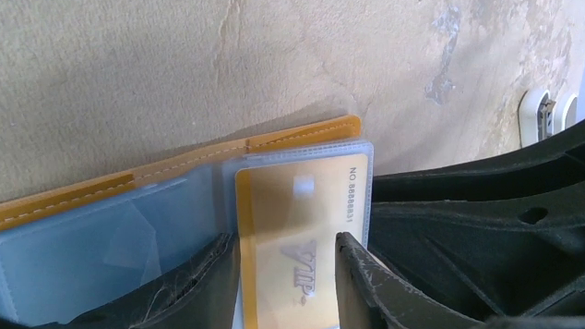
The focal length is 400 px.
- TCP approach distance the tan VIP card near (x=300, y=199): 0.015 m.
